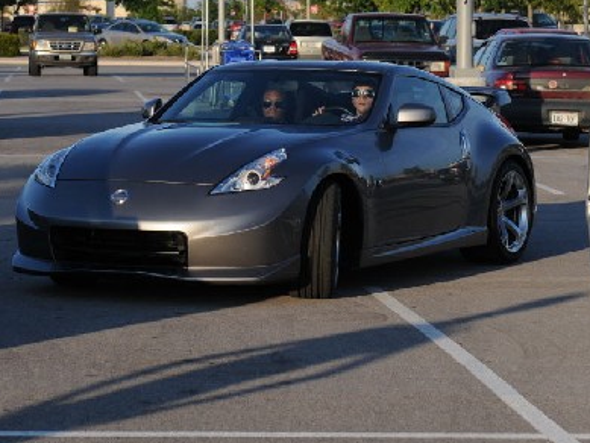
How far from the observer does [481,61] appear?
26245 millimetres

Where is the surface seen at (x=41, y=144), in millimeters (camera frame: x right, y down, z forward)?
(-3205, -969, 23289)

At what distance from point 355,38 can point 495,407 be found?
26.6 m

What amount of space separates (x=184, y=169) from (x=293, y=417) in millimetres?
3361

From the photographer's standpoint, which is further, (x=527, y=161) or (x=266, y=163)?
(x=527, y=161)

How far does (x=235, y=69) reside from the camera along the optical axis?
1233cm

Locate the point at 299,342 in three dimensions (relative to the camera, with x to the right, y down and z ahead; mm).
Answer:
(23, 610, 9366)

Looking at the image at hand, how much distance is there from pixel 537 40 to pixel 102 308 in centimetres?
1587

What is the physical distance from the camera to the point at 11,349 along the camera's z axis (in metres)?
9.02

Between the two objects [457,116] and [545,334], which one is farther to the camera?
[457,116]

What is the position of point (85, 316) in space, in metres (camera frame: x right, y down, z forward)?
(-1.15, 0.52, 10.10)

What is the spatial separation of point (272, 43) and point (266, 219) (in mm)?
49087

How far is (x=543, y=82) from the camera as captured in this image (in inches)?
951

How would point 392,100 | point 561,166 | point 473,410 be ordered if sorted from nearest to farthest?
1. point 473,410
2. point 392,100
3. point 561,166

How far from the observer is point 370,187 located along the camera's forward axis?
11246mm

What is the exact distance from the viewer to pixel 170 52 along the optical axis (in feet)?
229

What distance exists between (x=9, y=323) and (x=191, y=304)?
1232mm

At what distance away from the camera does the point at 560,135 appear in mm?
27330

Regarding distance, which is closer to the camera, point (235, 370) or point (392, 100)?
point (235, 370)

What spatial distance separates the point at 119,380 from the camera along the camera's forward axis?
8.29 metres

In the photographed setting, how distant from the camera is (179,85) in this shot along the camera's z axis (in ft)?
144

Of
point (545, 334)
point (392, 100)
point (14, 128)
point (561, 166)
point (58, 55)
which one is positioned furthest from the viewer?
point (58, 55)

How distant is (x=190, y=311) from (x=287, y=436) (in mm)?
3217
